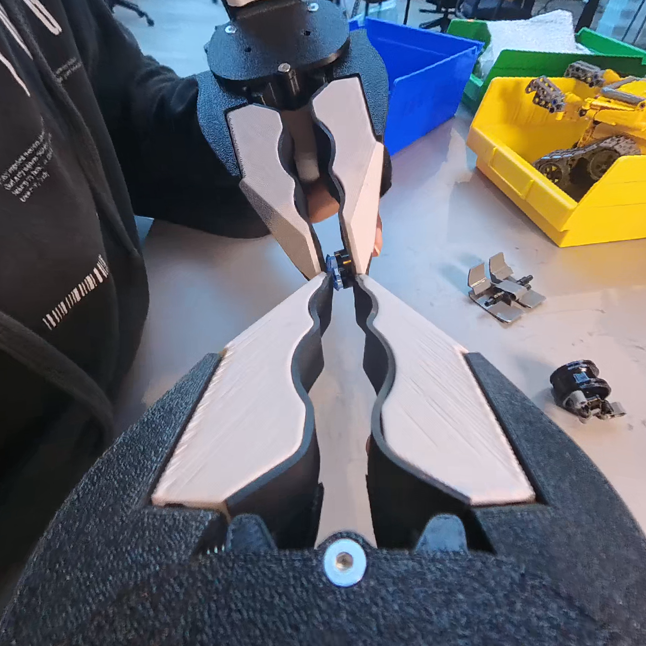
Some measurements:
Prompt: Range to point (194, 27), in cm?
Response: 366.2

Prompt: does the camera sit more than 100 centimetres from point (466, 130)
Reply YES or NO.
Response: NO

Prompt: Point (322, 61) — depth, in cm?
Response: 18.0

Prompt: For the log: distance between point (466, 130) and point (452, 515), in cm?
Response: 65.5

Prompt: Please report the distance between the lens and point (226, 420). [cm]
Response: 7.9

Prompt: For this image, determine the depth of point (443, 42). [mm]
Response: 580

